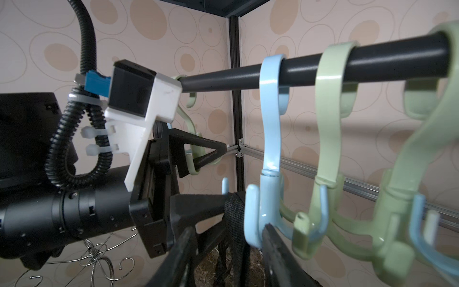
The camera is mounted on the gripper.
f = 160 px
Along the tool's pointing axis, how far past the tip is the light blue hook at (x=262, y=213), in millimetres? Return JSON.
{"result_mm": 9}
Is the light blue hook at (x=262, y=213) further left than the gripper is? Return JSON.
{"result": false}
